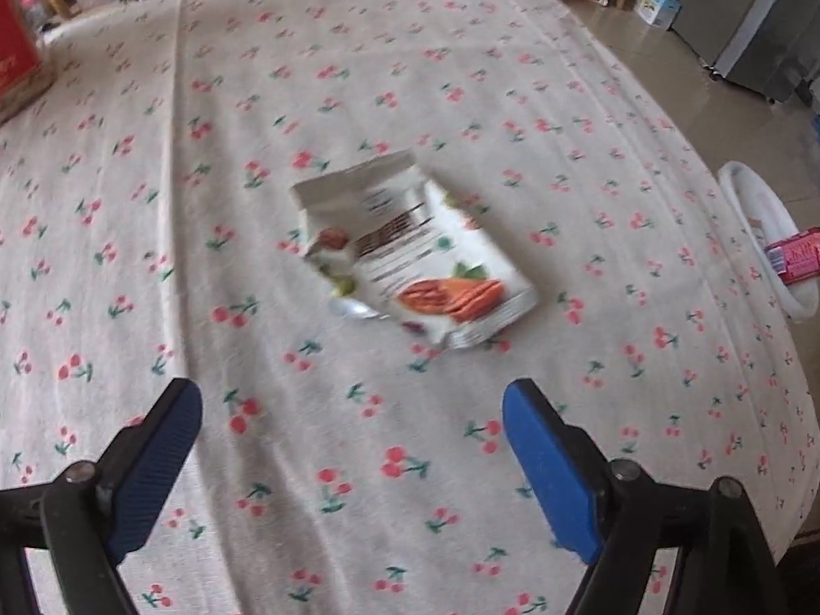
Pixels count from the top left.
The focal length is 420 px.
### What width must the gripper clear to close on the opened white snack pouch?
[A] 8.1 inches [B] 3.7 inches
B

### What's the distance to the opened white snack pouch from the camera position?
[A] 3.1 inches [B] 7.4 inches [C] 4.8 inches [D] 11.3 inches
B

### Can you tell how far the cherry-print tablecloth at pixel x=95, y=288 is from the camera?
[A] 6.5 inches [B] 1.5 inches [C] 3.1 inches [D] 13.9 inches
A

